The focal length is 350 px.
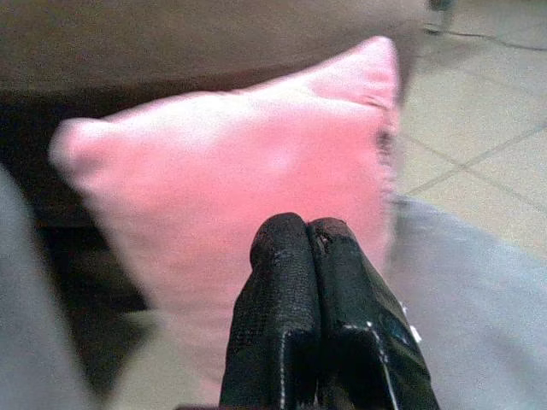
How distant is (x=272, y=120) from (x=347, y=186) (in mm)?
73

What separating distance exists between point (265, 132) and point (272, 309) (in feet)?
0.573

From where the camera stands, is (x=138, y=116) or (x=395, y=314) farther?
(x=138, y=116)

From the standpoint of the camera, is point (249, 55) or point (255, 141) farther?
point (249, 55)

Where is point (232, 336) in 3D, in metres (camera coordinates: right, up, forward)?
(-0.008, -0.024, 0.065)

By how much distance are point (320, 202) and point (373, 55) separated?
0.130 meters

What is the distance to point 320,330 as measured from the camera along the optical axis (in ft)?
0.199

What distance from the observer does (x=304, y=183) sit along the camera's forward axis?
0.770 ft

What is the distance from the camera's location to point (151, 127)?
0.686 feet

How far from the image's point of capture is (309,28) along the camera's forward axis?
0.299 meters

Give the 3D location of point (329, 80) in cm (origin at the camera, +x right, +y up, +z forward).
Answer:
(3.9, 9.1, 25.4)

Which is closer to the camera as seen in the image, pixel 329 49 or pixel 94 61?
pixel 94 61

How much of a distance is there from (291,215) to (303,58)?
0.238m

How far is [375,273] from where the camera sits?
74 millimetres

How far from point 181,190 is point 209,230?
3.0 cm

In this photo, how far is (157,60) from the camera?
0.254 m

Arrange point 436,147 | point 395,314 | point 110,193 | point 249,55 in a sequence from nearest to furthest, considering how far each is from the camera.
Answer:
point 395,314, point 110,193, point 249,55, point 436,147

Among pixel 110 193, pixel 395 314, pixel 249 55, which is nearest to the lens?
pixel 395 314

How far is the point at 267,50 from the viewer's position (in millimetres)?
281

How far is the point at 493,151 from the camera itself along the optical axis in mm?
838

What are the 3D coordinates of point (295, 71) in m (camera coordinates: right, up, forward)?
(0.016, 0.113, 0.293)

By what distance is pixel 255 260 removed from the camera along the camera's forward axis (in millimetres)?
82

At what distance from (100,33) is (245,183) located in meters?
0.155
